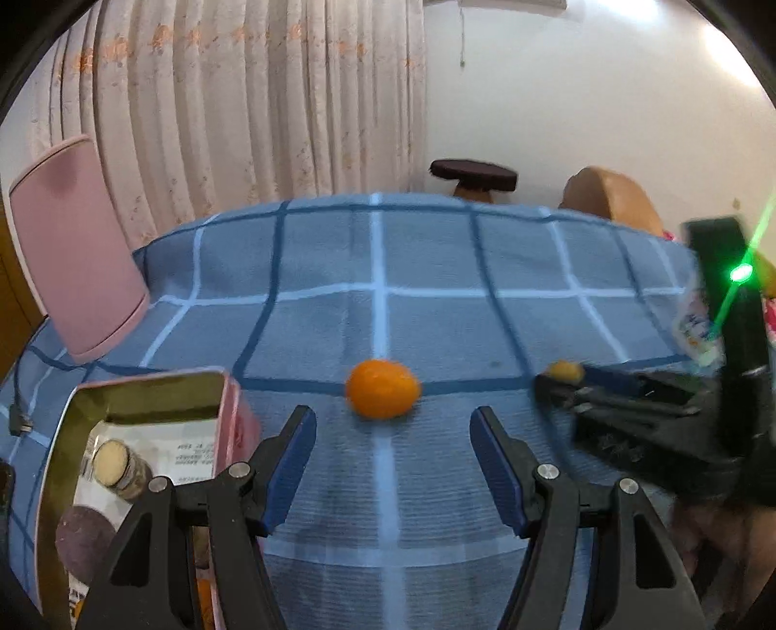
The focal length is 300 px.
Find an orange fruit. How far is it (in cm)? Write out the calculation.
Pixel: (381, 390)
Edges: (350, 374), (412, 405)
Size in pixels = sqrt((412 - 350)^2 + (405 - 374)^2) = 69 px
Actual size ≈ 4.0 cm
Distance = focal length * actual size / size in pixels = 300 * 4.0 / 69 = 17.4 cm
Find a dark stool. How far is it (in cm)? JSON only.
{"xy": [478, 178], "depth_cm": 168.8}
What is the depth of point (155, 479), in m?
0.061
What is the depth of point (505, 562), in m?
0.106
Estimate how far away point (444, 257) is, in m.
0.286
